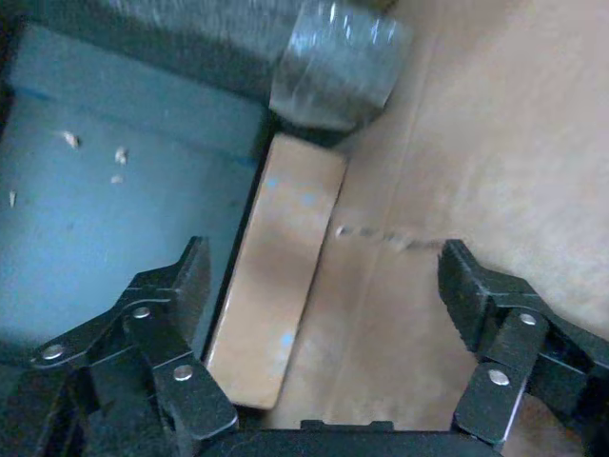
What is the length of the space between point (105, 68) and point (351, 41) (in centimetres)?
16.4

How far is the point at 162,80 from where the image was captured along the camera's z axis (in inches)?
11.00

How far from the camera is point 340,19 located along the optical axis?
0.215 metres

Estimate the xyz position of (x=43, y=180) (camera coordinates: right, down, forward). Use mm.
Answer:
(-177, -33, 278)

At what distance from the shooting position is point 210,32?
21.9 cm

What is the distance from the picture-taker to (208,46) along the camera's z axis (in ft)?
0.755

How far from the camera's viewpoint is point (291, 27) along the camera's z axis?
21.7cm

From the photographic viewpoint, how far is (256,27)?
21.7cm

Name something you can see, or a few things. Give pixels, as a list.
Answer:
- box (282, 275)

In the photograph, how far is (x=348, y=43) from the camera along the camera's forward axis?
22.0 cm

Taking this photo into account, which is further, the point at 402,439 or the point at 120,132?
the point at 120,132

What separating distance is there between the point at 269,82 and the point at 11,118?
17.4 centimetres

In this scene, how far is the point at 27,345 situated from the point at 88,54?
20.2cm

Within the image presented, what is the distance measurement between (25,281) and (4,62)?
0.503 feet

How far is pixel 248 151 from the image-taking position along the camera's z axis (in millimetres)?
298

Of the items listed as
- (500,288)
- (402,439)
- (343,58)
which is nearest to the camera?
(402,439)

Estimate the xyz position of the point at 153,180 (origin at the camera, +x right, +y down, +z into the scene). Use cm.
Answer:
(-10.6, -3.4, 29.2)

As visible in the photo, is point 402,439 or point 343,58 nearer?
point 402,439
